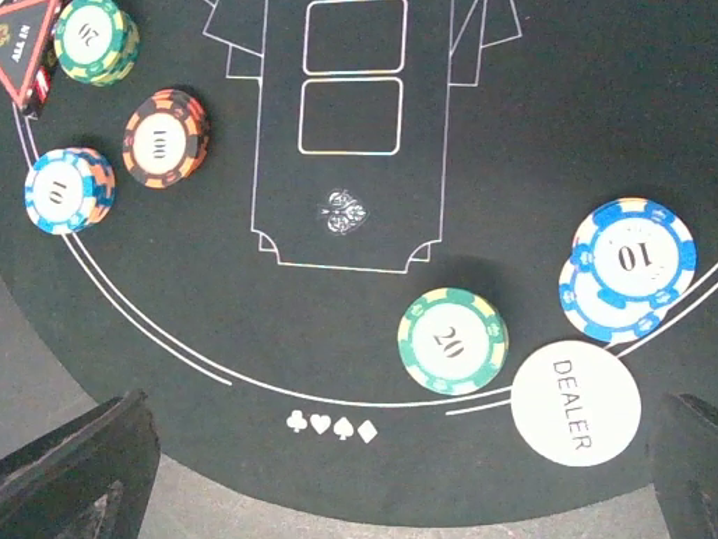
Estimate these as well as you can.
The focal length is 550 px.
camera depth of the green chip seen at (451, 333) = 20 centimetres
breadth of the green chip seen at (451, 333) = 4 centimetres
